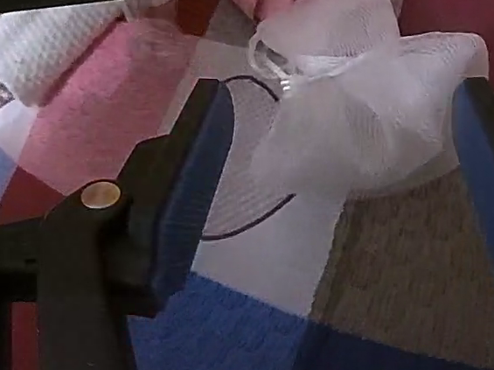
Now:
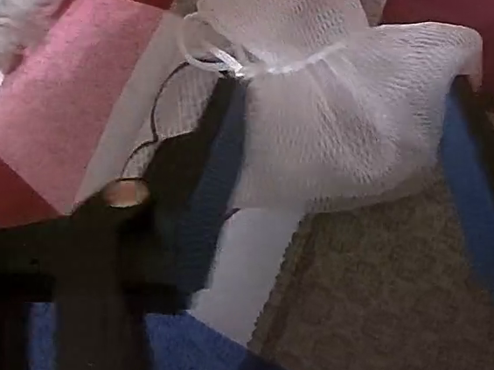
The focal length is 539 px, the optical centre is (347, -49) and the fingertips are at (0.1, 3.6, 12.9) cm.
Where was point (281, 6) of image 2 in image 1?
[323, 27]
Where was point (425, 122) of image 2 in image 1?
[438, 115]
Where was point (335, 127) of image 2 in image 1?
[363, 124]
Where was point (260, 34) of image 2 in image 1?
[306, 51]
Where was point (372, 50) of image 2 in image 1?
[391, 58]
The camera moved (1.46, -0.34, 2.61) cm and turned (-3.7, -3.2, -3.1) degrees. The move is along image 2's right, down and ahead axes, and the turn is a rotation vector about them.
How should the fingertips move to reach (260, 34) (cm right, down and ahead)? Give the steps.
Same point in image 1: (306, 51)
Lens distortion: small
With the camera's turn undone = (306, 51) rotated by (3.7, 3.2, 3.1) degrees = (332, 14)
Shift in x = 332 − 260 = 72 px
Pixels from centre = 332 − 347 = -15 px
Depth = (focal length × move right − pixels from centre × move ahead) / shift = (539 × 1.46 − (-15) × 2.61) / 72 = (786.94 − (-39.15)) / 72 = 826.09 / 72 = 11.5 cm
Right of the camera = (x − centre x) × depth / focal length = (260 − 347) × 11.5 / 539 = -1.9 cm
Down from the camera = (y − centre y) × depth / focal length = (34 − (-49)) × 11.5 / 539 = 1.8 cm
Offset = (right, down, depth) − fingertips = (-1.9, 1.8, 11.5) − (0.1, 3.6, 12.9) = (-2.0, -1.8, -1.4) cm
Between the fingers? no
